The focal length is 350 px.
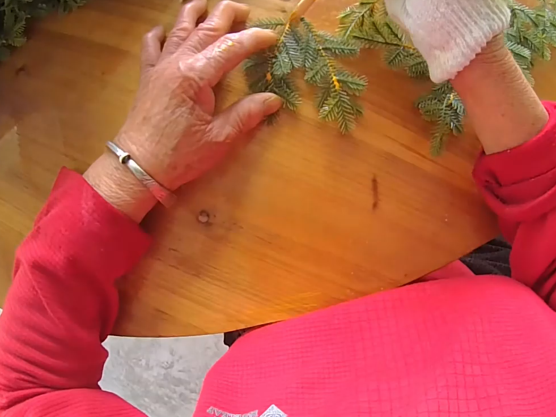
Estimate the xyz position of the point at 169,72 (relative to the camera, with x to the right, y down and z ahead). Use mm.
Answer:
(-64, -78, 184)

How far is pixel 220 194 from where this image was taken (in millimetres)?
244

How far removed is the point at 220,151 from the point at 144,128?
49 mm

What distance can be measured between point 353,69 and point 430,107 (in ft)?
0.208

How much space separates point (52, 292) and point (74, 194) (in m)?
0.063

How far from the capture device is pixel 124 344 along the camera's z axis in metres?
0.986

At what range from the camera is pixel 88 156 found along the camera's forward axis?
0.239m

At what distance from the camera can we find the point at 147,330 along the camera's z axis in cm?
24.3

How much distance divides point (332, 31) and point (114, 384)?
1198 millimetres

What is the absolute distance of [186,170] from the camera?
20.1 centimetres

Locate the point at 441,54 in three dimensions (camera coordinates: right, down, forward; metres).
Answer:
(0.086, -0.085, 0.160)

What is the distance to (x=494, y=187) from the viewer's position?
8.12 inches

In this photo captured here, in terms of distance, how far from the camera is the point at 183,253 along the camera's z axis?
0.805 ft

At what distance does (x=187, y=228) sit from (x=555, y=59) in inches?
14.19

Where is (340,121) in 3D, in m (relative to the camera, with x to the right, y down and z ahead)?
(0.041, -0.060, 0.231)

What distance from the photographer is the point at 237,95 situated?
0.244 m

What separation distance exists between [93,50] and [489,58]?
28.8 cm

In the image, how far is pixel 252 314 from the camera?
0.797ft
